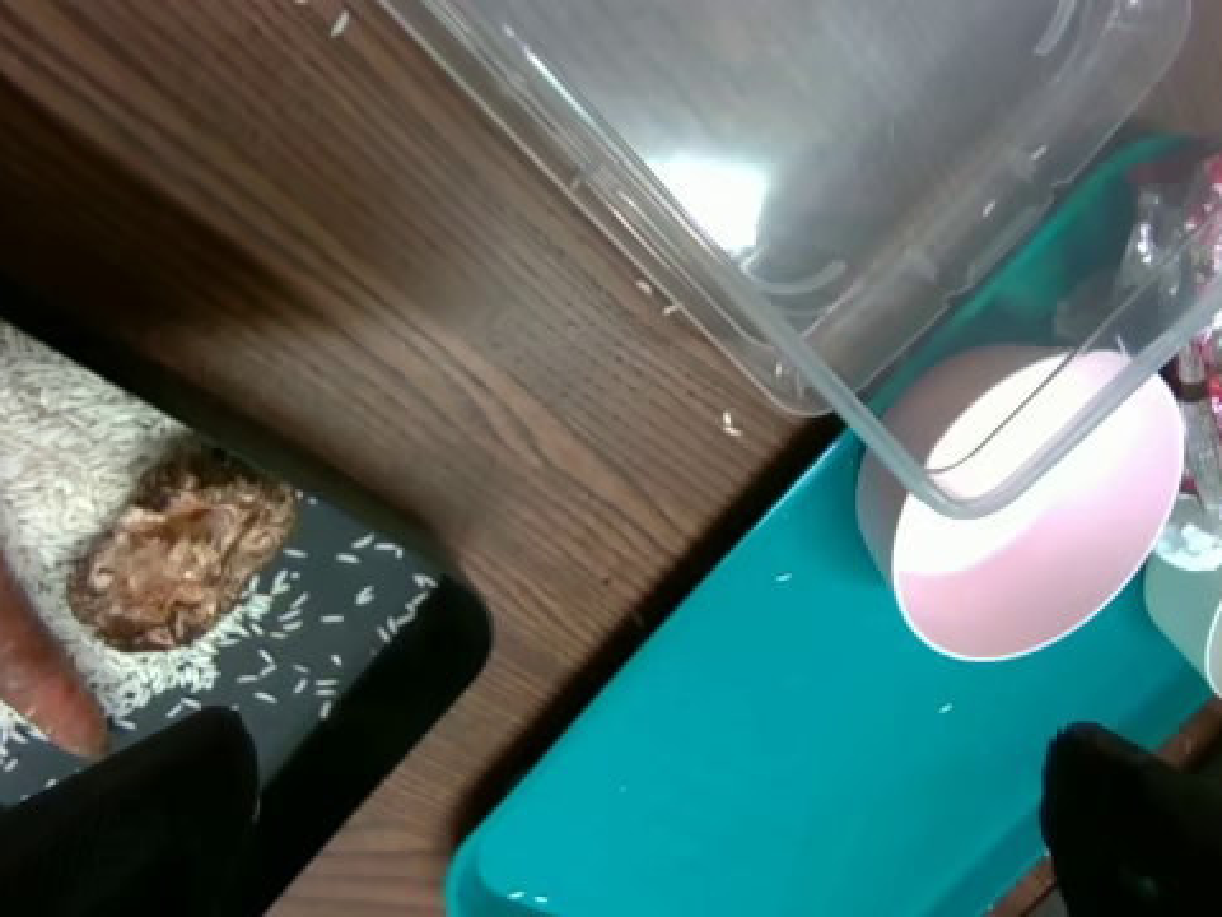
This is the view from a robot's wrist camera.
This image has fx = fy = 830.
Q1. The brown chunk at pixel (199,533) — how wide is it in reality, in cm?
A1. 3.5

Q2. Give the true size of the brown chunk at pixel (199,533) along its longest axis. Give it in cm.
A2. 6.3

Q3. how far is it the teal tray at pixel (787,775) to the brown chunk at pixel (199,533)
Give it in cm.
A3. 26.7

